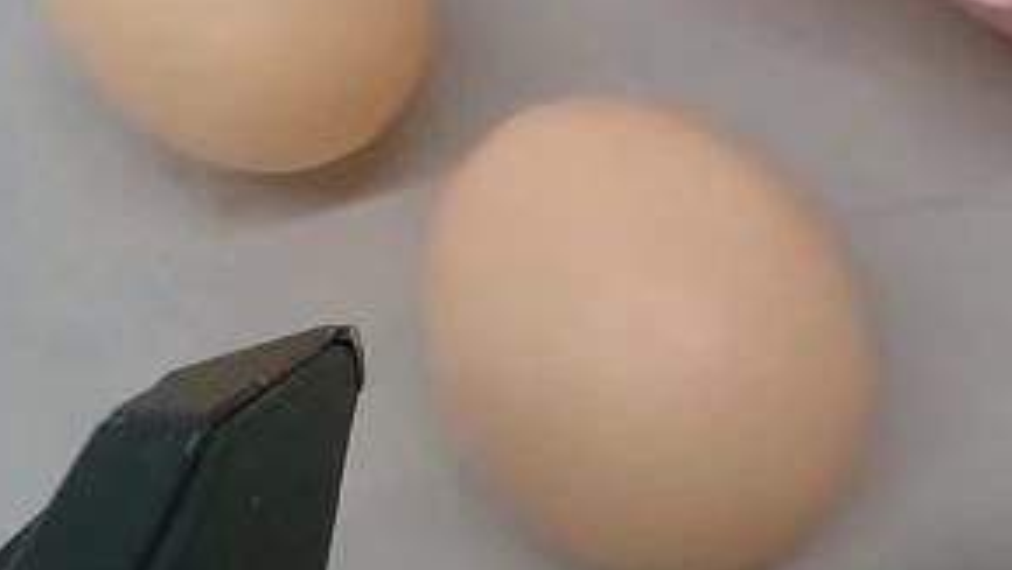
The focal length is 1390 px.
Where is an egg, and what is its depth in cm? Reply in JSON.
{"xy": [649, 319], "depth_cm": 12.1}
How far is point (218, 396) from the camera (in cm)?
8.0
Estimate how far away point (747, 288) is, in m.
0.124
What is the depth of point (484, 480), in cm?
13.6
